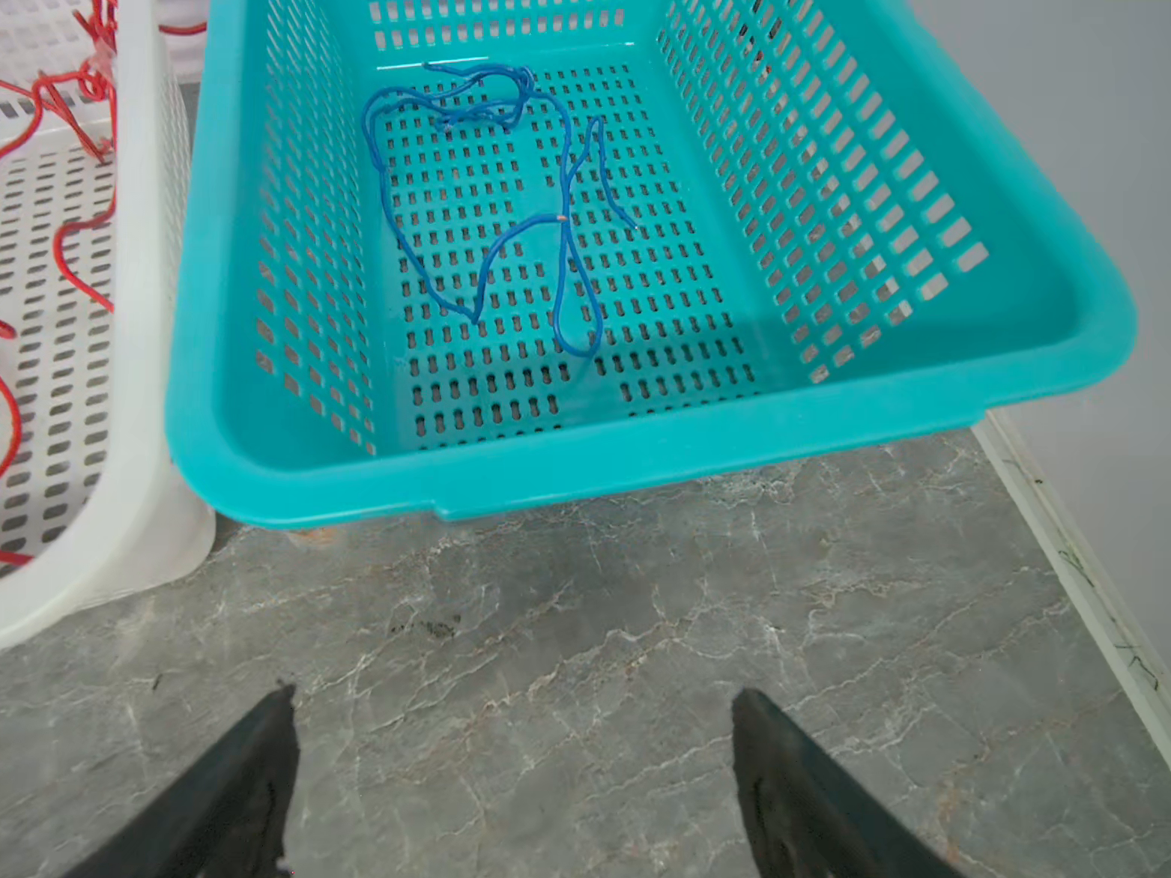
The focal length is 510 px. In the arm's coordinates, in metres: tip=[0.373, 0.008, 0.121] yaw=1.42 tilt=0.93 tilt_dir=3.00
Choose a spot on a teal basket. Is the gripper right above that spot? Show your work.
Teal basket: pixel (861, 282)
Spot straight below the gripper: (510, 710)
Error right in the picture ~ 0.145 m
Error up in the picture ~ 0.144 m
Picture right, in the arm's axes = (cos(yaw), sin(yaw)) = (cos(1.42), sin(1.42)) = (0.150, 0.989)
Picture up, in the arm's axes = (-sin(yaw), cos(yaw)) = (-0.989, 0.150)
Move = error right * picture right + error up * picture up = 0.145 * (0.150, 0.989) + 0.144 * (-0.989, 0.150) = (-0.121, 0.165) m
Target = tip + move = (0.373, 0.008) + (-0.121, 0.165) = (0.252, 0.173) m
Length of the move = sqrt((-0.121)**2 + 0.165**2) = 0.205 m
Lined up (within 0.02 m)? 0.205 >= 0.02, so no
